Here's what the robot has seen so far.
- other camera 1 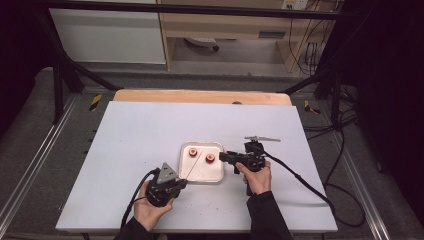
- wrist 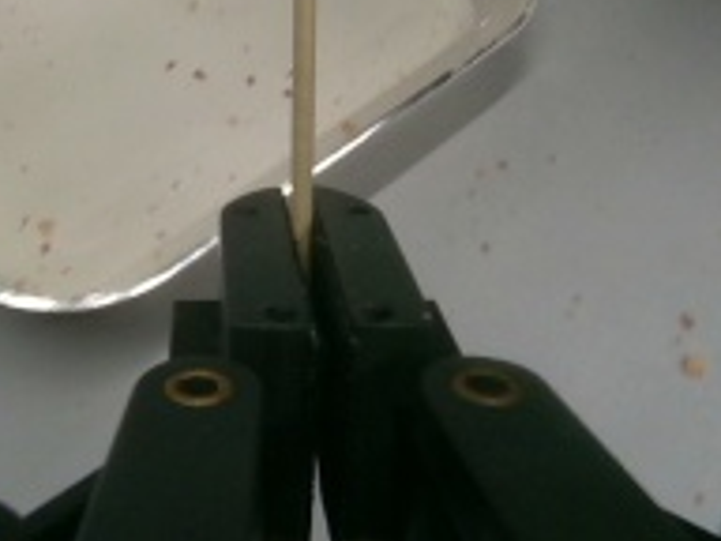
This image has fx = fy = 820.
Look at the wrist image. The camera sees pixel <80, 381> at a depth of 14.1 cm.
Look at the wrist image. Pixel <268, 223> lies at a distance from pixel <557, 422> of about 3.9 cm.
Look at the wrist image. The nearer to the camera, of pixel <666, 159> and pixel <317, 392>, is pixel <317, 392>.
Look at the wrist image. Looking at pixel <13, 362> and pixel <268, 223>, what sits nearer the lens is pixel <268, 223>.
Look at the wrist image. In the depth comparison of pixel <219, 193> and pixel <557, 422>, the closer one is pixel <557, 422>.
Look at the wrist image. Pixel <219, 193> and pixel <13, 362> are 5.2 cm apart.
